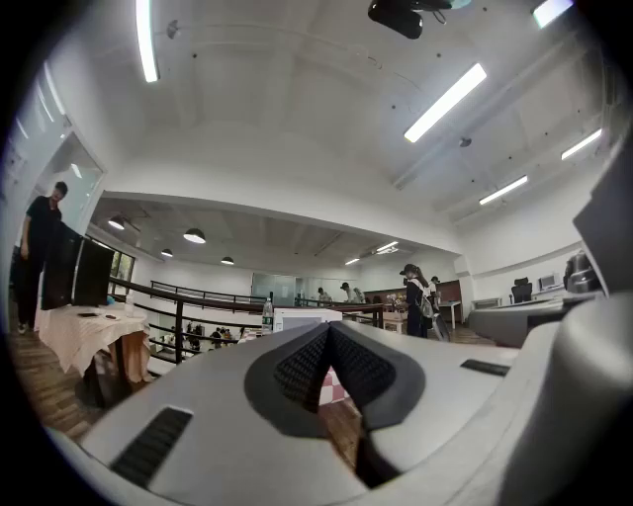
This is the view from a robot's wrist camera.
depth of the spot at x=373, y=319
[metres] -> Approximately 2.03 m.
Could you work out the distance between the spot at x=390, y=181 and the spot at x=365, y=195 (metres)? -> Approximately 0.85 m.
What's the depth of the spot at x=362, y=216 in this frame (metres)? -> Approximately 2.31 m.
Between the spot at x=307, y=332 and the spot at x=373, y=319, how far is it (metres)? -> Approximately 2.31 m.
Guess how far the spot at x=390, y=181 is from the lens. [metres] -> Approximately 2.74 m.
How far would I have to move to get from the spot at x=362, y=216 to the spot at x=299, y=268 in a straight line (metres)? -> Approximately 3.52 m.
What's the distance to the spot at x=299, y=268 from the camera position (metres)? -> Approximately 5.25 m.
